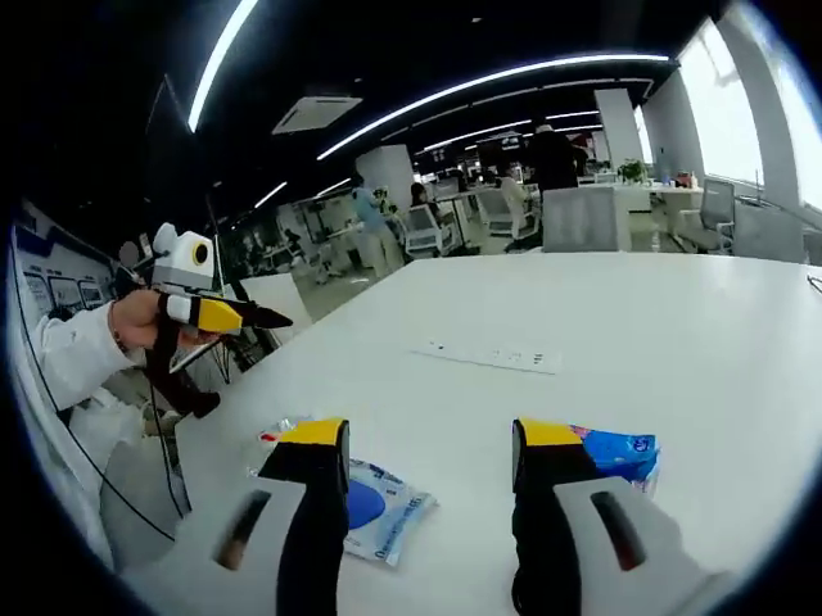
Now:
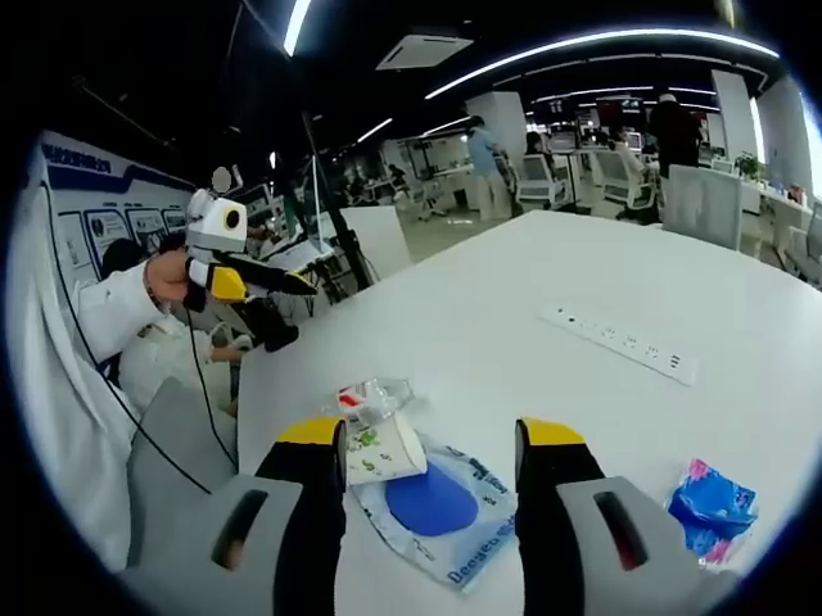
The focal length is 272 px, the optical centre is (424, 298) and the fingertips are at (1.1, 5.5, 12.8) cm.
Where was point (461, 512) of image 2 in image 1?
[372, 506]
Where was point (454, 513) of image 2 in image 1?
[367, 508]
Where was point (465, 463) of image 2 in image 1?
[366, 469]
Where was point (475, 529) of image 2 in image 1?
[386, 516]
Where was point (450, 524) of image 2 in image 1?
[367, 516]
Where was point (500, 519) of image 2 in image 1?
[403, 504]
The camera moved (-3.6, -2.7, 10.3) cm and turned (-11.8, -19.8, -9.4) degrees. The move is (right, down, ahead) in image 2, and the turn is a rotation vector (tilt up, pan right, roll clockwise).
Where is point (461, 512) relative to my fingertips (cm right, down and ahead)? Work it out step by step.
Match in image 1: (372, 506)
Lens distortion: too large to triangulate
Depth ≈ 19.9 cm
Right of the camera ≈ 3.6 cm
Down from the camera ≈ 20.6 cm
From the fingertips = (right, down, depth) - fingertips = (3.6, 20.6, 19.9) - (1.1, 5.5, 12.8) = (2.5, 15.1, 7.1) cm
If I closed now, would that point be between the fingertips? no
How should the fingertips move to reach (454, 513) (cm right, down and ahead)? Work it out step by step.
Match in image 1: (367, 508)
Lens distortion: too large to triangulate
Depth ≈ 19.9 cm
Right of the camera ≈ 2.8 cm
Down from the camera ≈ 20.7 cm
From the fingertips = (right, down, depth) - fingertips = (2.8, 20.7, 19.9) - (1.1, 5.5, 12.8) = (1.7, 15.2, 7.1) cm
If I closed now, would that point be between the fingertips? no
